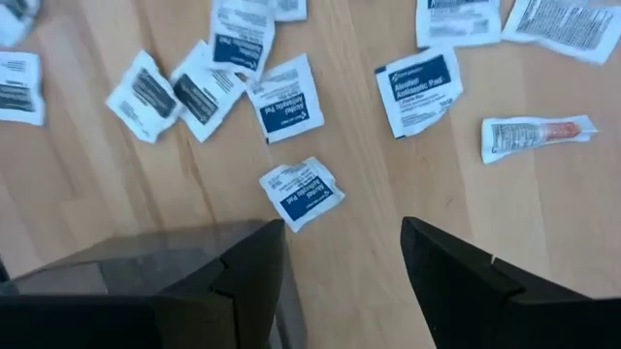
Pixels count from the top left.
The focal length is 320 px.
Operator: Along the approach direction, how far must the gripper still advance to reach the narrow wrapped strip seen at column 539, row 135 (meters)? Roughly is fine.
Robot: Roughly 0.10 m.
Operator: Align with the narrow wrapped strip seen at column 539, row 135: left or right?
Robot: Right.
